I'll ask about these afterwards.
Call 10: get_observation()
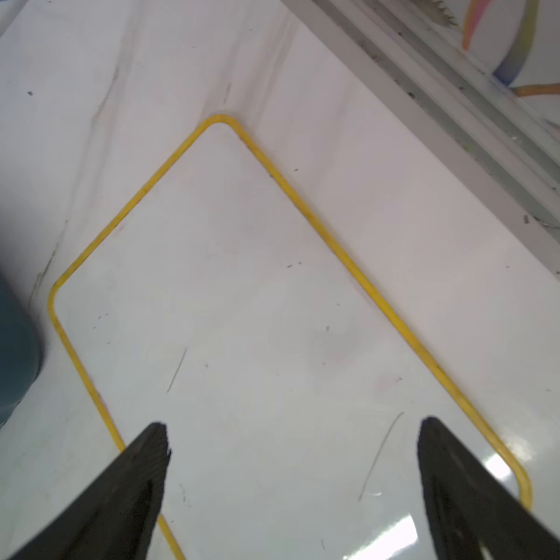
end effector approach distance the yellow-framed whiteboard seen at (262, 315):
12.0 centimeters
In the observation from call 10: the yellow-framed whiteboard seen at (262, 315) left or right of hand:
left
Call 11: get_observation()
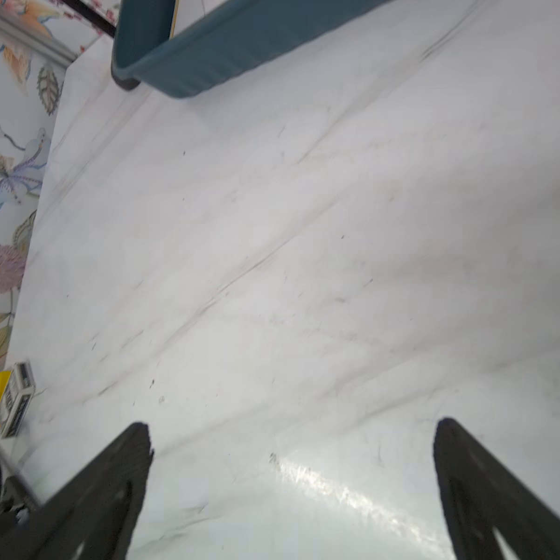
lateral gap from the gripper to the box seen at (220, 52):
left by 6.4 centimeters
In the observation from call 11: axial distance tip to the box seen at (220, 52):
26.8 centimeters
